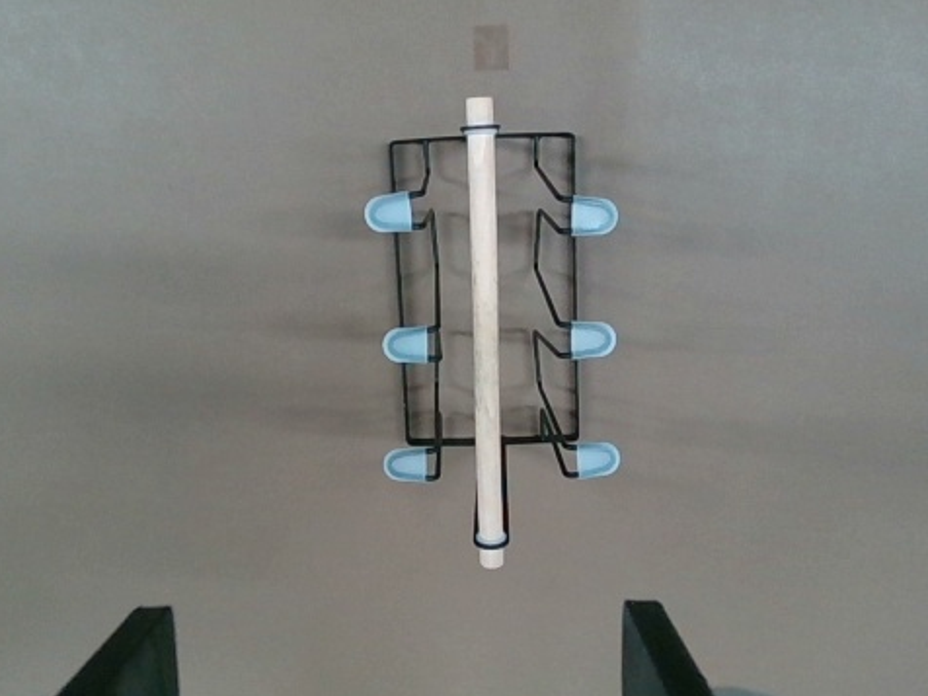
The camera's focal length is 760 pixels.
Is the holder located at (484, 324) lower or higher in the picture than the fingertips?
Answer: Higher.
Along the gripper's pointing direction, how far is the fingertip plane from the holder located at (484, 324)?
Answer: Approx. 0.224 m.
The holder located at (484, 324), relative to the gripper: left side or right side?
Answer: Right.
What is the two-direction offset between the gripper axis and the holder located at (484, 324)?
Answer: Right: 0.027 m and up: 0.047 m.
